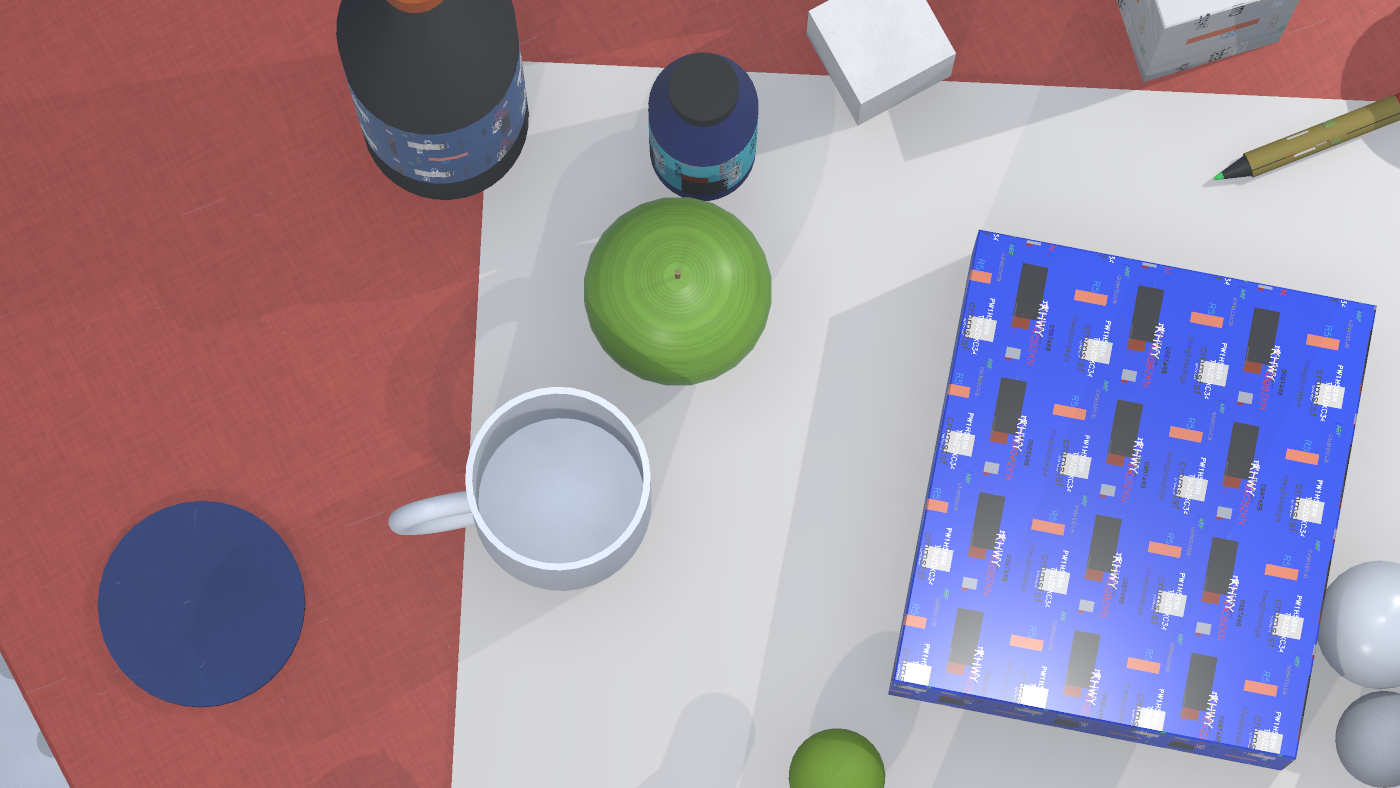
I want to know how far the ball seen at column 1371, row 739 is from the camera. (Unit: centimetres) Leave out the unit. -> 242
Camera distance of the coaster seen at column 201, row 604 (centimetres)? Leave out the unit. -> 247
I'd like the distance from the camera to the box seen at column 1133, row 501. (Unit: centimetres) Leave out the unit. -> 242
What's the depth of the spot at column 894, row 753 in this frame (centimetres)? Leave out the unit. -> 246
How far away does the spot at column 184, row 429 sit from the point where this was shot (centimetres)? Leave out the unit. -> 249
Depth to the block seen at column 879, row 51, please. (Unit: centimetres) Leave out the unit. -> 246
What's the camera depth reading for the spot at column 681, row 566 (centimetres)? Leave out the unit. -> 248
